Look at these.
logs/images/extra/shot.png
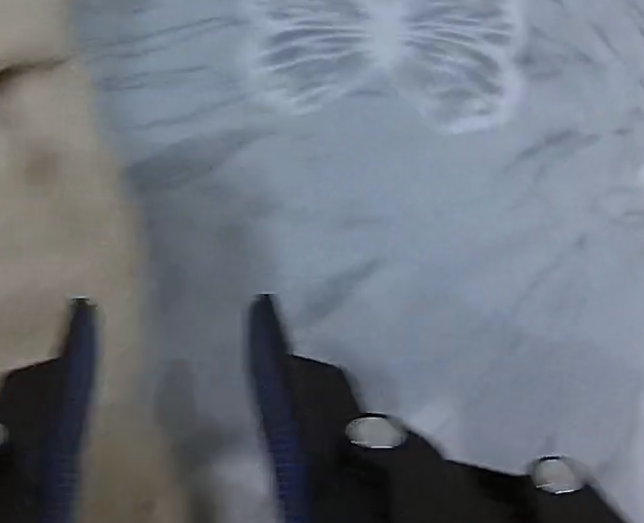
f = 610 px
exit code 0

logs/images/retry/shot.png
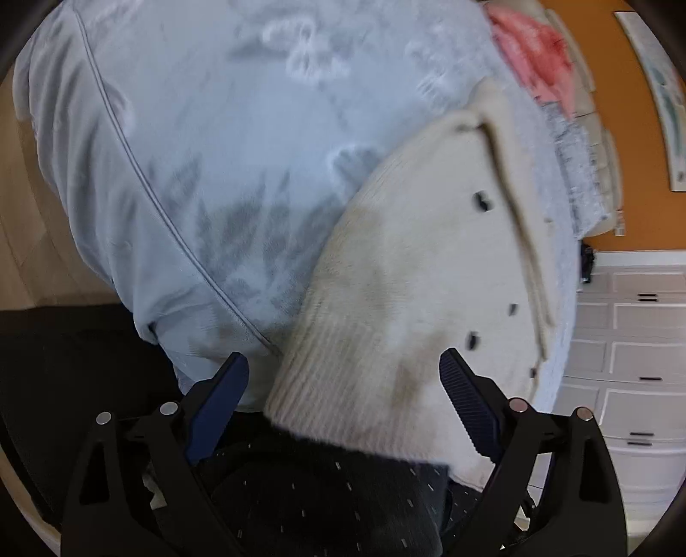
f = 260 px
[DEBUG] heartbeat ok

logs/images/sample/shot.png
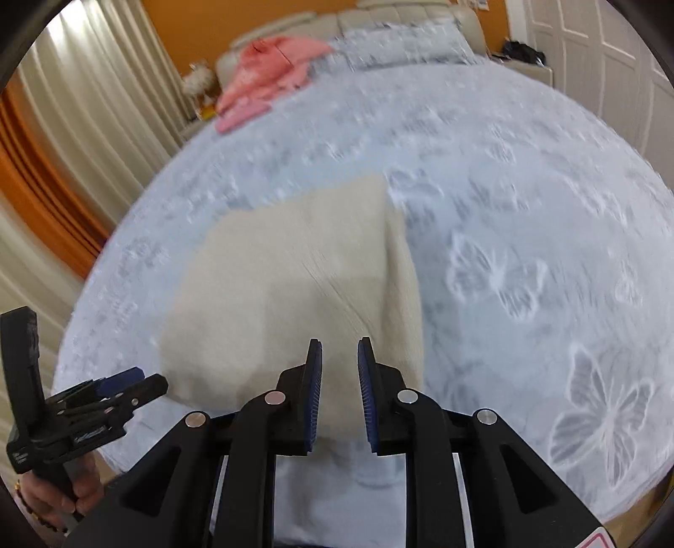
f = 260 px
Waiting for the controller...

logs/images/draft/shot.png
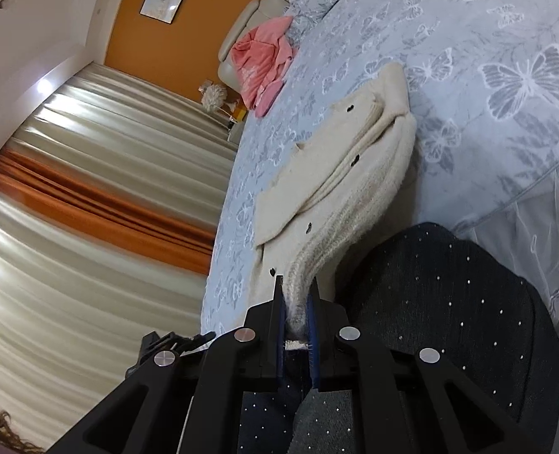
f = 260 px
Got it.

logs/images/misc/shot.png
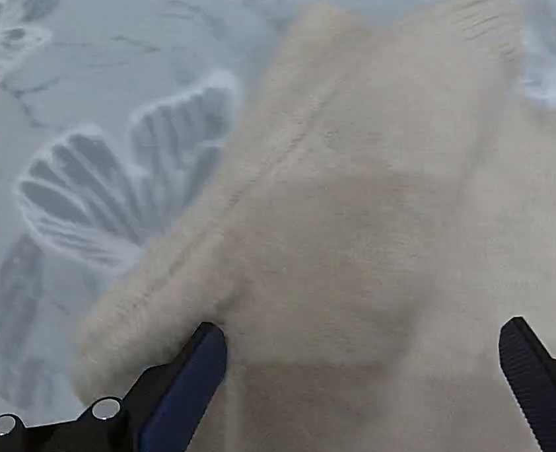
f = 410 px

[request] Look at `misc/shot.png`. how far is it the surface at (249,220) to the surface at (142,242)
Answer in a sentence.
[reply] It comes to 4.4 cm.
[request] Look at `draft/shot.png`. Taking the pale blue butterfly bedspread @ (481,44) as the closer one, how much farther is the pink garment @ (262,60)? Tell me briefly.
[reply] Roughly 123.6 cm farther from the camera.
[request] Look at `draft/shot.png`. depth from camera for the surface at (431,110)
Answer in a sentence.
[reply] The camera is 30.6 cm from the surface at (431,110).
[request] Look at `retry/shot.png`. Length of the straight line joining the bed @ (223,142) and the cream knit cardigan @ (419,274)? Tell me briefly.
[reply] Looks like 12.8 cm.
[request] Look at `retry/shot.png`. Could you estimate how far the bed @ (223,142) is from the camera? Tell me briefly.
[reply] 10.0 cm from the camera.
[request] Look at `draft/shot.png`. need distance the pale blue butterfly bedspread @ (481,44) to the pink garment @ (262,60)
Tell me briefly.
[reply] Straight line: 153.9 cm.
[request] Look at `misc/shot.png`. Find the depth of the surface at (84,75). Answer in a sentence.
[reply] The depth is 16.8 cm.
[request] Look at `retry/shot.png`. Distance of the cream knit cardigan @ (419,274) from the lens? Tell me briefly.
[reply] 15.4 cm, roughly.
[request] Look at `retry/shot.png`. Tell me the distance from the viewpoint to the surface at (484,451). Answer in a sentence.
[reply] That's 6.3 cm.
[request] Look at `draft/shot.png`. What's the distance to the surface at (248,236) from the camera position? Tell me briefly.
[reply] Approximately 81.3 cm.
